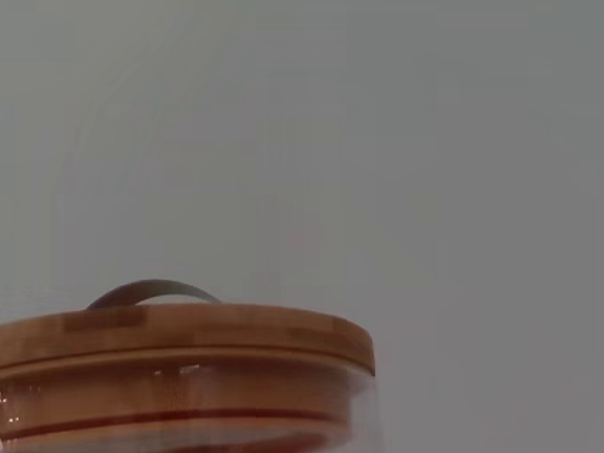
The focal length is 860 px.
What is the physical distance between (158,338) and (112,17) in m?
0.27

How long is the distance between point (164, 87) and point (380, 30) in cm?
11.7

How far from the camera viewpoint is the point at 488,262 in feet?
1.25

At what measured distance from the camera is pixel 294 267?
1.362 feet

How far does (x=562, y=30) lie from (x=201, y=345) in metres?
0.23

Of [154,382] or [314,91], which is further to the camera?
[314,91]

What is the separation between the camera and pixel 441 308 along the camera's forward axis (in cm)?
38.6

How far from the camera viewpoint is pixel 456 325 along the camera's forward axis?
38.2 centimetres

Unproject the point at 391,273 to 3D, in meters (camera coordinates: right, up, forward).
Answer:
(0.042, -0.022, 0.397)

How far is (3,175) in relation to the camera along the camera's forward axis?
0.49 meters

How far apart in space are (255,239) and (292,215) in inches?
0.89

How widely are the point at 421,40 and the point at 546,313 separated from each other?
138 mm

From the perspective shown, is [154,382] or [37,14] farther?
[37,14]

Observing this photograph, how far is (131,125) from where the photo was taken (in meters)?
0.46

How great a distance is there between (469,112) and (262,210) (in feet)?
0.36

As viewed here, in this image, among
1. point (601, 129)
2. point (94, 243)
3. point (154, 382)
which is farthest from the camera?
point (94, 243)

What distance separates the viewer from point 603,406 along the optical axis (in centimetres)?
35.5

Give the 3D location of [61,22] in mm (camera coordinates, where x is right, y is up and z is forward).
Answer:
(-127, 109, 477)

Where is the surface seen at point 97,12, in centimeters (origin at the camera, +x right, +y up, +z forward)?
(-10.7, 11.2, 46.9)

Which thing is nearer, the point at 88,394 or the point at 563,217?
the point at 88,394

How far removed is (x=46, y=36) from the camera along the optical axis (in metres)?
0.48

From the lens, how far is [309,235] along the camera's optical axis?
41.4 cm

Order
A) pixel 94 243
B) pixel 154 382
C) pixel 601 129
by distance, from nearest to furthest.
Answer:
pixel 154 382 → pixel 601 129 → pixel 94 243
